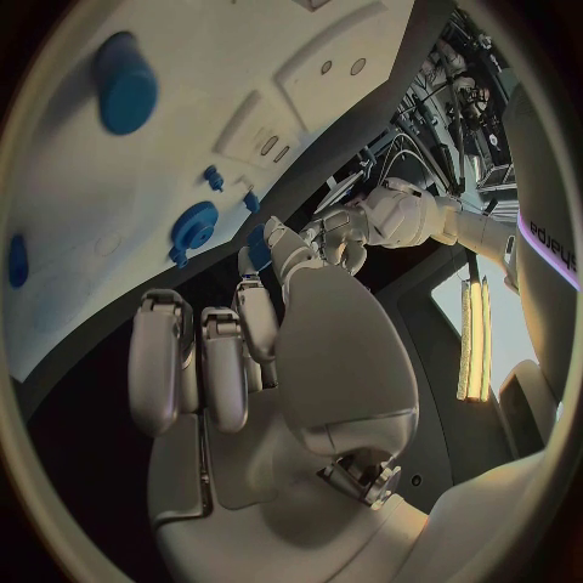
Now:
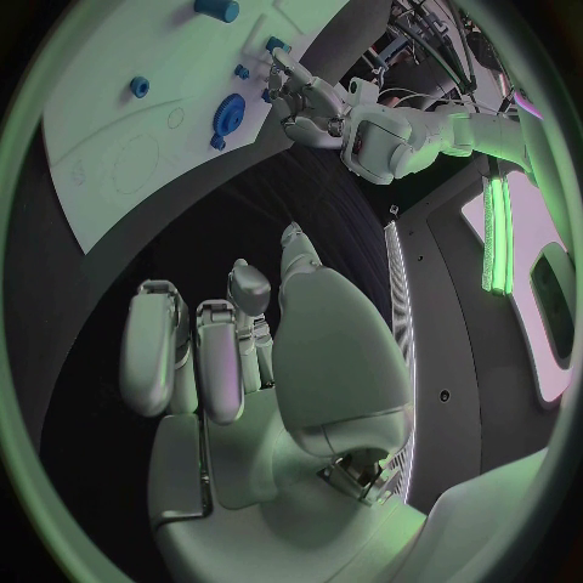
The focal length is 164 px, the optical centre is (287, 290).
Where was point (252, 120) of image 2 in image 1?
[228, 222]
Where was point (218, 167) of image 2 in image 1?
[182, 268]
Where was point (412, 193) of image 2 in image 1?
[384, 276]
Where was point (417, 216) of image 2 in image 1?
[388, 299]
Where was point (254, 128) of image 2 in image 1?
[231, 227]
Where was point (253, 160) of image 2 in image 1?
[228, 252]
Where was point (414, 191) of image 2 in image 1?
[387, 274]
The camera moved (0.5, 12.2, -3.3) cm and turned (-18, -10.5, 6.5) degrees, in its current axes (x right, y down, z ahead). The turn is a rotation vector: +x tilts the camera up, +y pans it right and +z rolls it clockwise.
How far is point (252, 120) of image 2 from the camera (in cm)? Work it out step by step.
Same point in image 1: (228, 222)
Lens distortion: too large to triangulate
Depth by eye ≈ 26.8 cm
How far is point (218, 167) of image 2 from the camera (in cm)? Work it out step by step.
Same point in image 1: (182, 268)
Lens distortion: too large to triangulate
Depth by eye ≈ 30.7 cm
